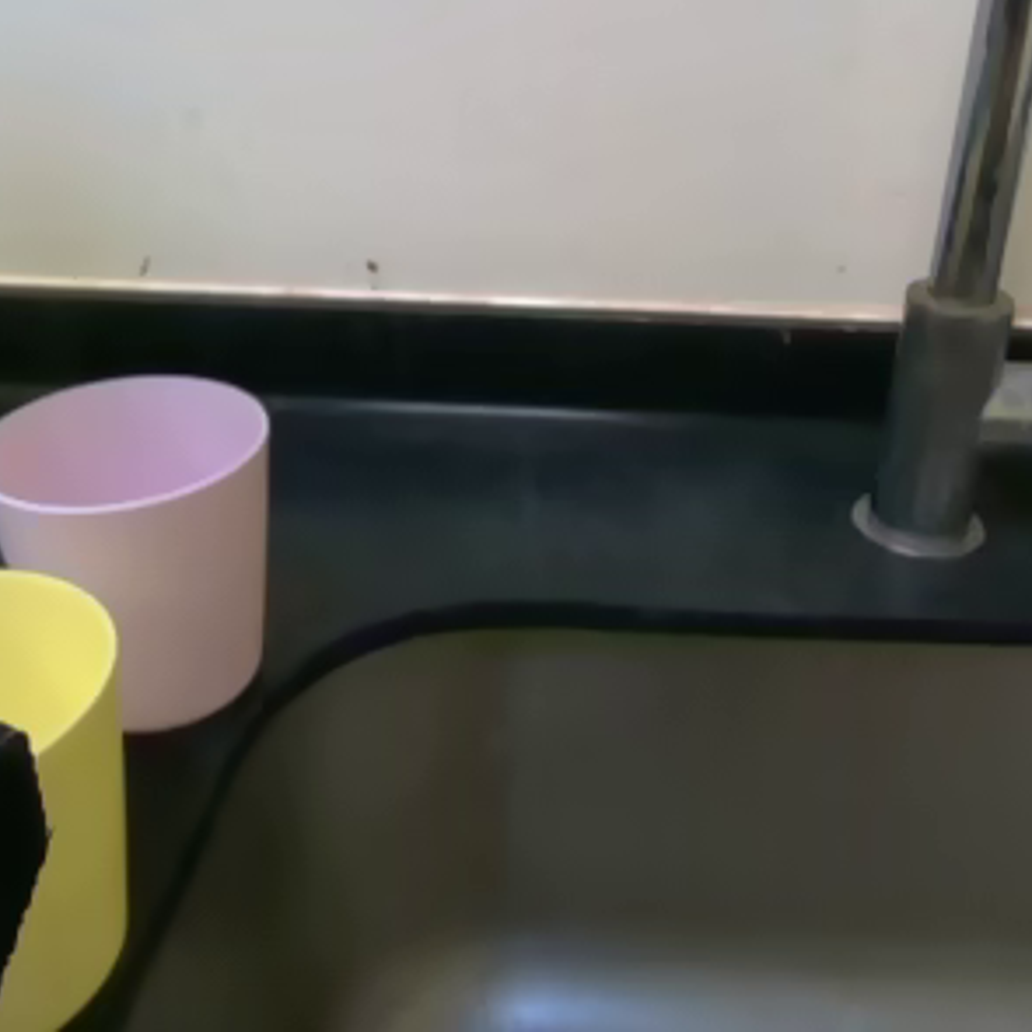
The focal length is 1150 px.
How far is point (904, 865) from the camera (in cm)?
42.8
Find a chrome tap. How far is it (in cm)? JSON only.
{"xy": [967, 404], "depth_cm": 39.1}
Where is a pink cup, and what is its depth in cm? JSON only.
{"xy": [113, 470], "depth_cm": 33.4}
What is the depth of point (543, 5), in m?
0.44
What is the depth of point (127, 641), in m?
0.30
